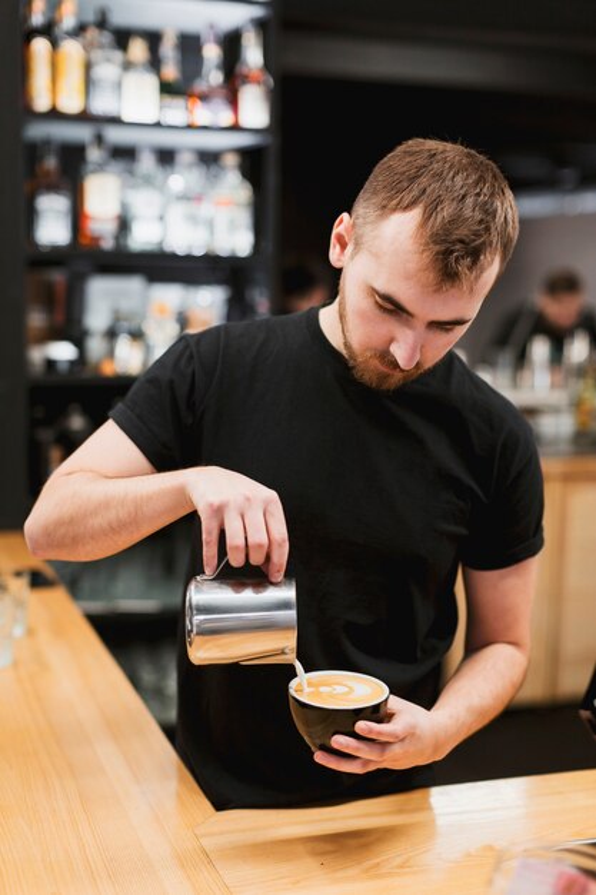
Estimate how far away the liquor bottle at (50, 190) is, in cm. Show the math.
Endpoints: (52, 144), (52, 248)
Actual size ≈ 33.1 cm
Size in pixels = 248 - 144 = 104 px
Focal length ≈ 1050 px
Depth = focal length · actual size / size in pixels = 1050 · 33.1 / 104 = 334.2 cm
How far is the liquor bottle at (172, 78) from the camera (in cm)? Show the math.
Endpoints: (172, 29), (174, 126)
Actual size ≈ 32.0 cm
Size in pixels = √((174 - 172)² + (126 - 29)²) = 97 px
Depth = focal length · actual size / size in pixels = 1050 · 32.0 / 97 = 346.4 cm
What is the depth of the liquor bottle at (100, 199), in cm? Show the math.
Endpoints: (101, 134), (97, 248)
Actual size ≈ 37.3 cm
Size in pixels = √((101 - 97)² + (248 - 134)²) = 114 px
Depth = focal length · actual size / size in pixels = 1050 · 37.3 / 114 = 343.6 cm
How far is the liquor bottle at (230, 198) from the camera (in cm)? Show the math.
Endpoints: (231, 151), (232, 256)
Actual size ≈ 35.6 cm
Size in pixels = √((232 - 231)² + (256 - 151)²) = 105 px
Depth = focal length · actual size / size in pixels = 1050 · 35.6 / 105 = 356.0 cm
